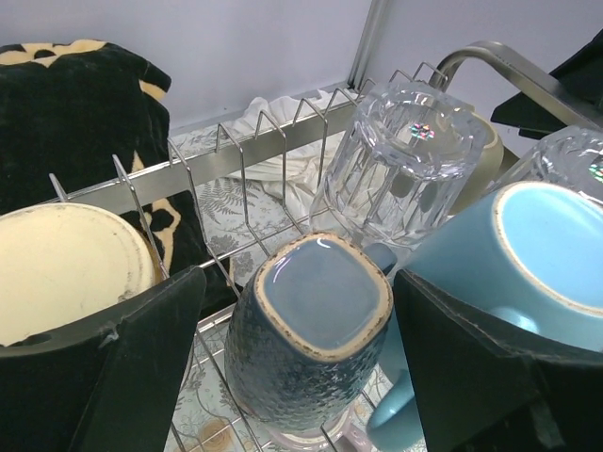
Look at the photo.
How far is the fingertip position from the light blue cup at (520, 254)? 0.082 m away.
Is the cloth at (80, 104) right of the gripper or left of it? I'd say left.
What's the range from the camera to the cloth at (80, 104)? 0.409 m or so.
how far r the fingers from the mug at (313, 311) About 0.035 m from the mug at (313, 311).
